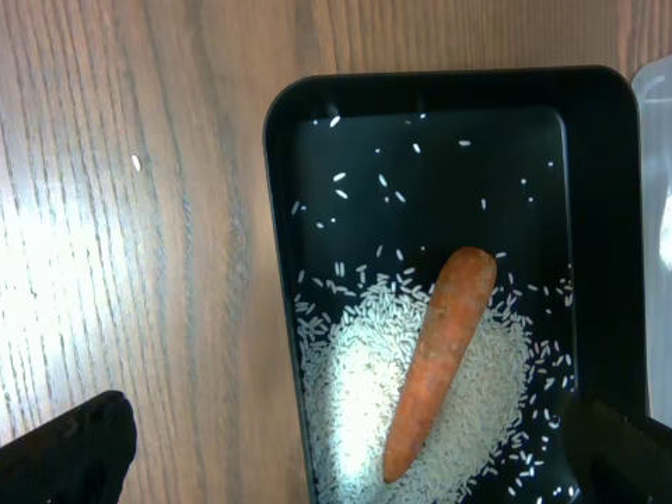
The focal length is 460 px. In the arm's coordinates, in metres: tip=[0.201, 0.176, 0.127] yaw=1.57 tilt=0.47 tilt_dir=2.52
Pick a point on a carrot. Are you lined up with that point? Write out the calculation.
Carrot: pixel (466, 282)
Spot straight below the gripper: (263, 298)
Error right in the picture: about 0.095 m
Error up in the picture: about 0.010 m
Picture right, in the arm's axes = (cos(yaw), sin(yaw)) = (cos(1.57), sin(1.57)) = (0.001, 1.000)
Picture up, in the arm's axes = (-sin(yaw), cos(yaw)) = (-1.000, 0.001)
Move = error right * picture right + error up * picture up = 0.095 * (0.001, 1.000) + 0.010 * (-1.000, 0.001) = (-0.010, 0.095) m
New position = tip + move = (0.201, 0.176) + (-0.010, 0.095) = (0.191, 0.271) m
Length of the move = sqrt((-0.010)^2 + 0.095^2) = 0.096 m
Lined up (within 0.02 m)? 0.096 >= 0.02, so no
